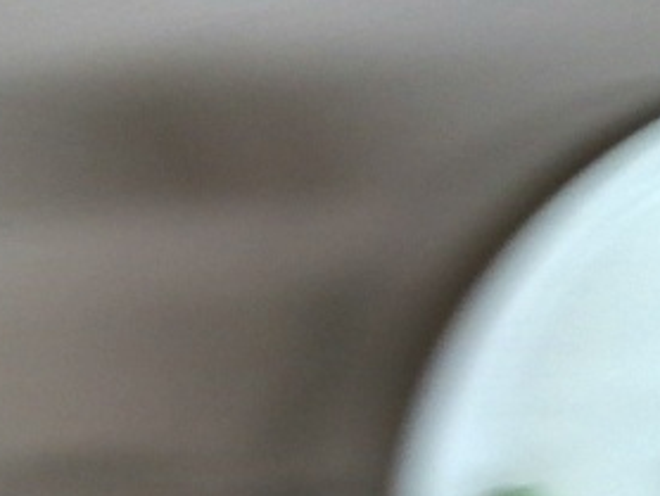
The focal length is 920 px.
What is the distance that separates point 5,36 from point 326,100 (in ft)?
0.22

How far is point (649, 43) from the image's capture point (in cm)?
19.9

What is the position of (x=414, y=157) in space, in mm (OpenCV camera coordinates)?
(18, -19, 201)

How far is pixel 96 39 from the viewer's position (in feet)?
0.63

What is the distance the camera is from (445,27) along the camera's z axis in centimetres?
19.6

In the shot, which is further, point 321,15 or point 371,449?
point 371,449

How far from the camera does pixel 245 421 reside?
212 mm

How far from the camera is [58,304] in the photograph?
0.20 m

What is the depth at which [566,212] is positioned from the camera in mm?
185

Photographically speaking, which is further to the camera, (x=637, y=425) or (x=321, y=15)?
(x=637, y=425)

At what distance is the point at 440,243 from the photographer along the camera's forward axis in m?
0.21

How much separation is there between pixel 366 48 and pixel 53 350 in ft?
0.31

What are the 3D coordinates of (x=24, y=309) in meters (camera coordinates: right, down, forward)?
(-0.069, 0.014, 0.203)

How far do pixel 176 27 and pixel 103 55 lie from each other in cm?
1.6

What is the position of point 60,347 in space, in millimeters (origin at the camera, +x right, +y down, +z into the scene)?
(-62, 23, 205)

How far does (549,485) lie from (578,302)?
45 millimetres

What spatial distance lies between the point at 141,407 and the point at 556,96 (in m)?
0.12

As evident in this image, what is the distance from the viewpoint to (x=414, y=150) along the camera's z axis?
201 millimetres

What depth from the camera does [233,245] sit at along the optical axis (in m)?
0.20

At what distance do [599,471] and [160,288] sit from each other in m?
0.11
